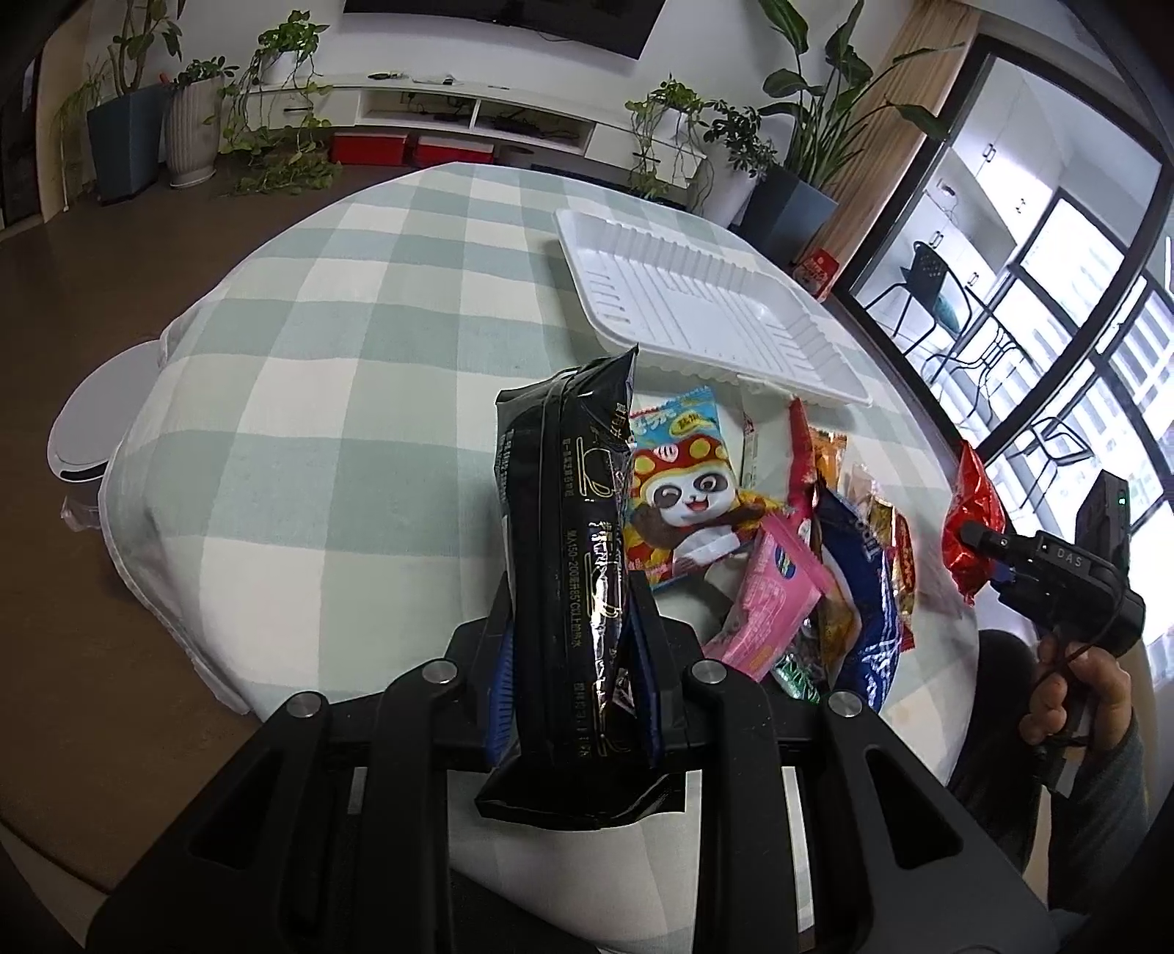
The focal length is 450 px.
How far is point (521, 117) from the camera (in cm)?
156.7
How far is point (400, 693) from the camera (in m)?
0.068
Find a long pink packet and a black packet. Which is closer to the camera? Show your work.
Long pink packet: at (784, 584), depth ≈ 15.7 cm
Black packet: at (564, 455), depth ≈ 11.7 cm
Compare the depths: 11.7 < 15.7
Answer: black packet
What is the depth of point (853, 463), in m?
0.294
